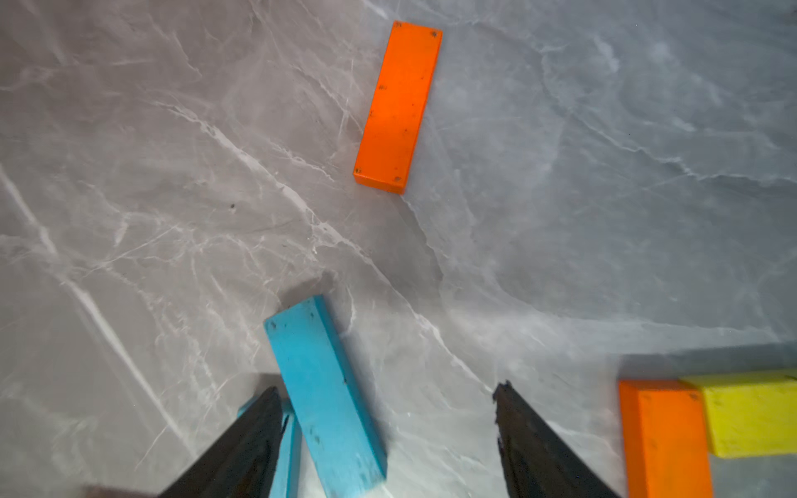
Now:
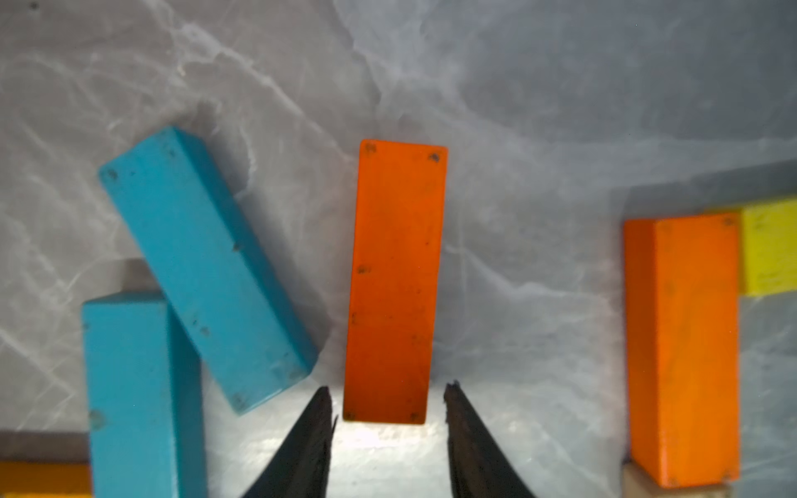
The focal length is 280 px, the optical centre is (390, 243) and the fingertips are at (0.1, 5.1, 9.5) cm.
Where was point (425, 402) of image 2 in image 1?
out of view
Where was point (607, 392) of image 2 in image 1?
out of view
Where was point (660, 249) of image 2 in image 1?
[643, 412]
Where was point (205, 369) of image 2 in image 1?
[313, 468]
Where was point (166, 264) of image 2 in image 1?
[297, 387]
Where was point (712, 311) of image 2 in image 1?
[688, 466]
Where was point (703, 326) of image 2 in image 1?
[682, 478]
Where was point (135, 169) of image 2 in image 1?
[288, 322]
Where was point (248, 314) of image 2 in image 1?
[348, 430]
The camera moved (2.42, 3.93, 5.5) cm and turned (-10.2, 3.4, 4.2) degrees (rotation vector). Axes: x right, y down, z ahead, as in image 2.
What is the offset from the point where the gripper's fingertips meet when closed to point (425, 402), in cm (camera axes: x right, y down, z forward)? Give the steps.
Same point in image 1: out of view, so can't triangulate
Depth ≈ 9.1 cm
Right of the camera ≈ 1.2 cm
Down from the camera ≈ 4.8 cm
From the fingertips = (right, down, depth) − fingertips = (1.2, 4.8, 9.1) − (0.1, 5.1, 9.5) = (1.1, -0.3, -0.4) cm
Between the fingers? yes
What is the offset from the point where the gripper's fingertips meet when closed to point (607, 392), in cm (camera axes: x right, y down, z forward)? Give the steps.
Same point in image 1: out of view, so can't triangulate
Depth ≈ 11.3 cm
Right of the camera ≈ 8.8 cm
Down from the camera ≈ 5.6 cm
From the fingertips = (right, down, depth) − fingertips = (8.8, 5.6, 11.3) − (0.1, 5.1, 9.5) = (8.7, 0.5, 1.8) cm
Between the fingers? no
